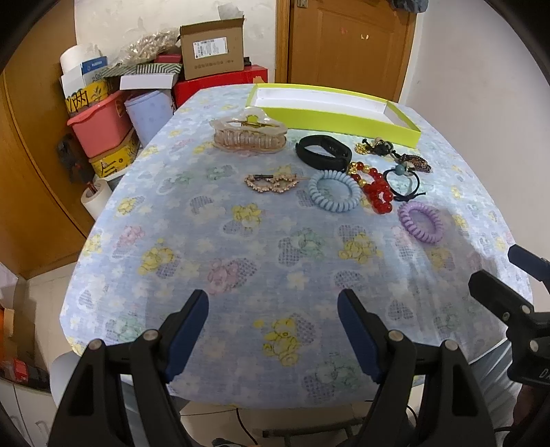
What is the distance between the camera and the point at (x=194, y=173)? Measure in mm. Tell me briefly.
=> Its depth is about 211 millimetres.
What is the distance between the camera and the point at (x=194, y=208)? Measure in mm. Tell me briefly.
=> Its depth is about 181 millimetres.
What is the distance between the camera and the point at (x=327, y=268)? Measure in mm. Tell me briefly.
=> Its depth is about 148 millimetres.
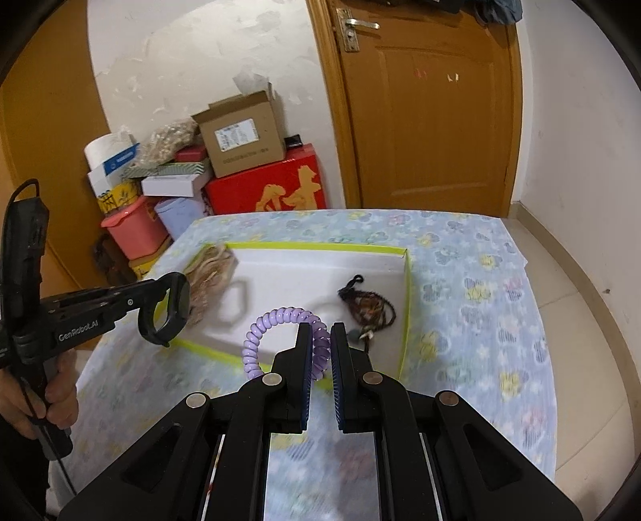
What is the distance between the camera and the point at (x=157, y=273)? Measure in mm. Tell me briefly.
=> Its depth is about 373 millimetres.
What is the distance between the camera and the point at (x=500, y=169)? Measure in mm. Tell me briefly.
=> Its depth is about 890 millimetres.
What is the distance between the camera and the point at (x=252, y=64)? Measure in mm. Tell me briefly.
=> Its depth is about 623 millimetres.
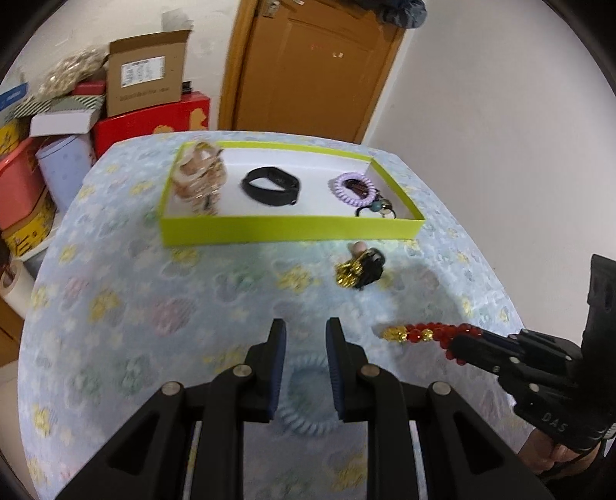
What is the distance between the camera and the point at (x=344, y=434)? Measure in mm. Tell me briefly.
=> Its depth is about 122 millimetres.
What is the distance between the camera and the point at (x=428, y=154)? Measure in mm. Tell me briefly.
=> Its depth is about 1079 millimetres.
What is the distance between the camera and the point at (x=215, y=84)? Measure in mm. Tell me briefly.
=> Its depth is about 665 millimetres.
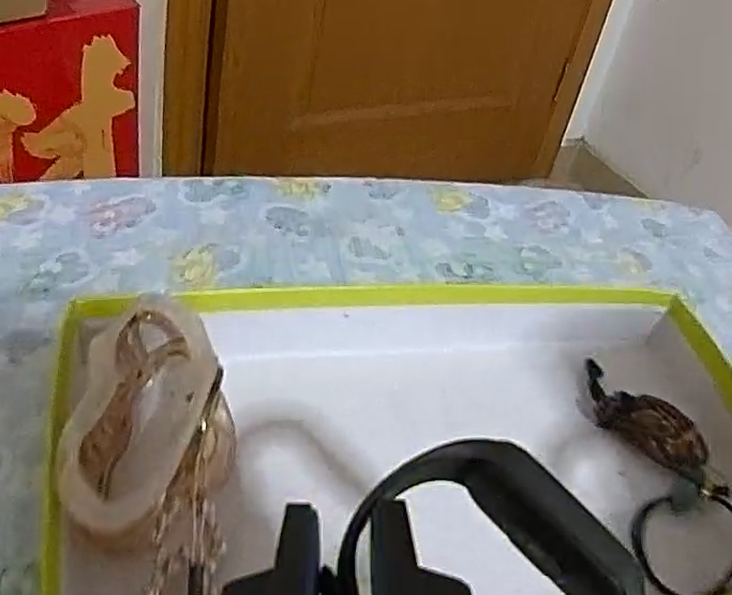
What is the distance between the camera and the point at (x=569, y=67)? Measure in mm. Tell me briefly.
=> Its depth is about 1313 millimetres.
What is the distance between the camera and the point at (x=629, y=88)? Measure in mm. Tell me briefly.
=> Its depth is about 1354 millimetres.
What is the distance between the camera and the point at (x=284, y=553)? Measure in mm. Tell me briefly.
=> Its depth is about 99 millimetres.
